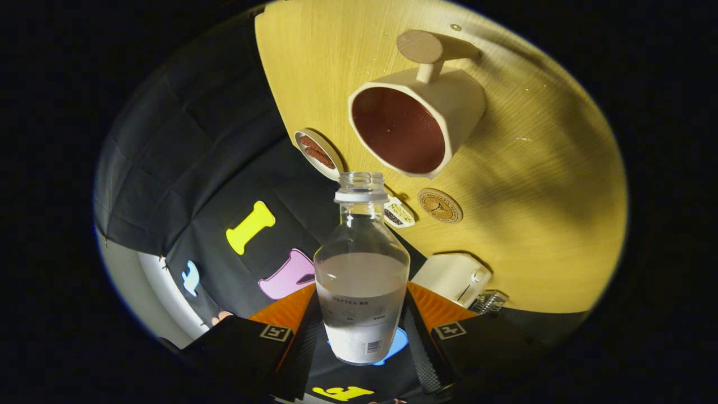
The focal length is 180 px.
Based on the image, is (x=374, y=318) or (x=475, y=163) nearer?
(x=374, y=318)

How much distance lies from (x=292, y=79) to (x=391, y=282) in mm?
461

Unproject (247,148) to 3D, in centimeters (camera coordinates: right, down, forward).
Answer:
(-62.9, -37.5, 79.1)

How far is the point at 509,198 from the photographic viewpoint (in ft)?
0.614

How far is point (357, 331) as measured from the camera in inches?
3.74

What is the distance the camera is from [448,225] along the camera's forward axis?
0.352 meters

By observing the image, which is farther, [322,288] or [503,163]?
[503,163]

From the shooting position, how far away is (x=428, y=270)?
431 millimetres

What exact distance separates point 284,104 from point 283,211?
514 mm

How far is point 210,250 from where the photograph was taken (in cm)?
69.9

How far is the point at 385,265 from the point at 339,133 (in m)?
0.388

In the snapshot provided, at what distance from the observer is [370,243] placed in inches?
4.02

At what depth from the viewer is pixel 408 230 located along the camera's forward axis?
1.780 ft

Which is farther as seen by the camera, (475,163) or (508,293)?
(508,293)

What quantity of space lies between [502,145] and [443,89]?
121 mm

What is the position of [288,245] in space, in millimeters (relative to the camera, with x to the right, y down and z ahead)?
(-322, 174, 710)

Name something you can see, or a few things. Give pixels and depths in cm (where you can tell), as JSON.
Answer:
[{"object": "round brown coaster", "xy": [439, 205], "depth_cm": 31.5}, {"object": "oval dish", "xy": [318, 151]}, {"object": "white box", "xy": [453, 276], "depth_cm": 32.6}, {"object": "yellow wooden table", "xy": [533, 168]}, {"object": "cream cup", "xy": [418, 120]}, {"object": "clear bottle", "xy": [362, 291]}]

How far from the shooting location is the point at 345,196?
0.102 m
